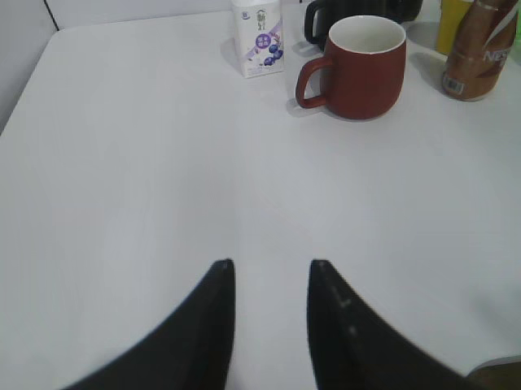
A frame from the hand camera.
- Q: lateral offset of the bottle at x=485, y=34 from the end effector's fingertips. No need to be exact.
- From here, 22 cm right.
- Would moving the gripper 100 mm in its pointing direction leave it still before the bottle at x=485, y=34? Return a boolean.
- True
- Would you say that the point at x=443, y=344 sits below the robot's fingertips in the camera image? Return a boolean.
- True.
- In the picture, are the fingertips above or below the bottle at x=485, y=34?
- The fingertips appear below the bottle at x=485, y=34 in the picture.
